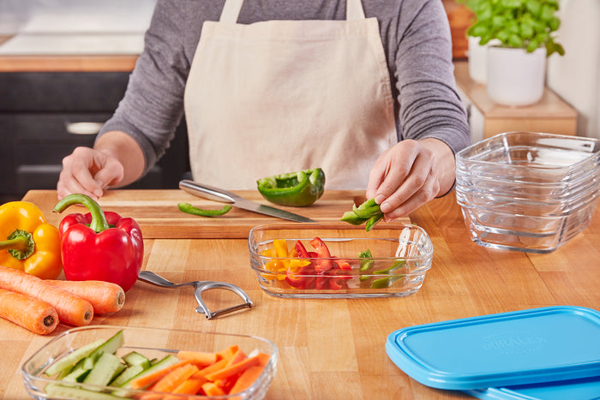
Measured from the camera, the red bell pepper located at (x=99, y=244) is 105.0 cm away.
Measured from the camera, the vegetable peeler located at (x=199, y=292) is 105.1 cm away.
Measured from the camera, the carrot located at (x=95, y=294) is 101.5 cm away.
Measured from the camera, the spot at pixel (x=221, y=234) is 122.7 cm away.
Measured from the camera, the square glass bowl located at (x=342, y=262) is 104.8 cm away.
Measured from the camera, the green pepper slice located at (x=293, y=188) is 132.1 cm away.
